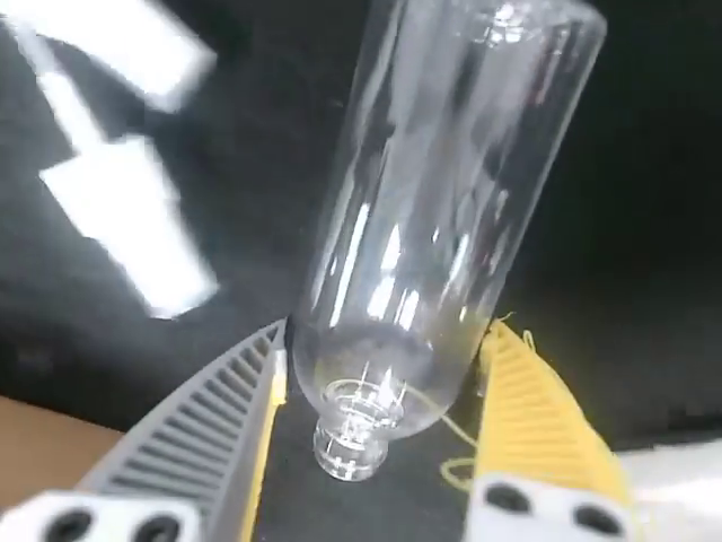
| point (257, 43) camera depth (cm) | 13.0 |
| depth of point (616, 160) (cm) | 13.1 |
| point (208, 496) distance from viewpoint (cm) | 7.9 |
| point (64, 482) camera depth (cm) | 15.4 |
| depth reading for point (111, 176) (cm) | 14.6 |
